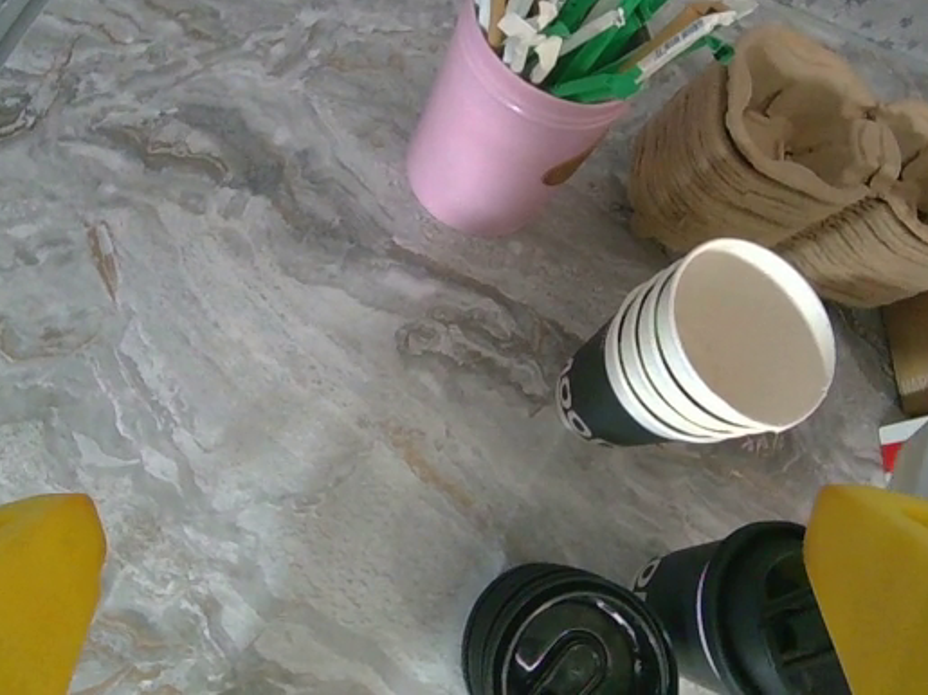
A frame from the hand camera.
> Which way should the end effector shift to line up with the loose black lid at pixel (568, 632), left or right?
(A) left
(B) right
(B)
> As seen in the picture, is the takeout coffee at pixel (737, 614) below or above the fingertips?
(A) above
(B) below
(B)
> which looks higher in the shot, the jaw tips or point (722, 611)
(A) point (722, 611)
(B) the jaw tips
(B)
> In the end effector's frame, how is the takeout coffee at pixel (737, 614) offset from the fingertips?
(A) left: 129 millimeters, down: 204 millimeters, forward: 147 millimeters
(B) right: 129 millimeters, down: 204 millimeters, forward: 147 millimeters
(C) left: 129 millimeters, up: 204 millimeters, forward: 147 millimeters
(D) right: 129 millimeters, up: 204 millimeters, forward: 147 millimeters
(B)
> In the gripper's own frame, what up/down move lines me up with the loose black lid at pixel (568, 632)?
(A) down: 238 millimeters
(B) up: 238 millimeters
(A)
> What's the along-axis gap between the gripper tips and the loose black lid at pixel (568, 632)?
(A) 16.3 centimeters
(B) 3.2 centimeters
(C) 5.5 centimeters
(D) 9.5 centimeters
(A)
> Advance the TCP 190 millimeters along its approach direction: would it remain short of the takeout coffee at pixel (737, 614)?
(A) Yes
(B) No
(B)
